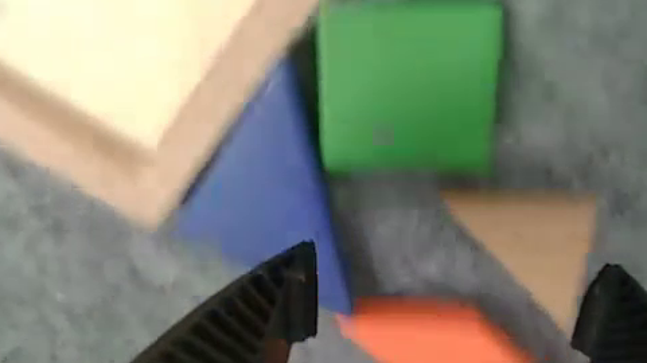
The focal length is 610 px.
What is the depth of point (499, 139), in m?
0.134
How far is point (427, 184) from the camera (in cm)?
14.0
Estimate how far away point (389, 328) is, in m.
0.147
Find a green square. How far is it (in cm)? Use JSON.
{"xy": [410, 84], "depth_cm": 12.3}
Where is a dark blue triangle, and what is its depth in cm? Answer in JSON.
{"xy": [264, 188], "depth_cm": 13.2}
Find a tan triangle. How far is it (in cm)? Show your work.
Location: (531, 239)
Edge pixels: (503, 265), (578, 193)
Size in pixels = sqrt((578 - 503)**2 + (265 - 193)**2) = 104 px
Actual size ~ 2.4 cm
Depth = focal length * actual size / size in pixels = 610 * 2.4 / 104 = 14.1 cm
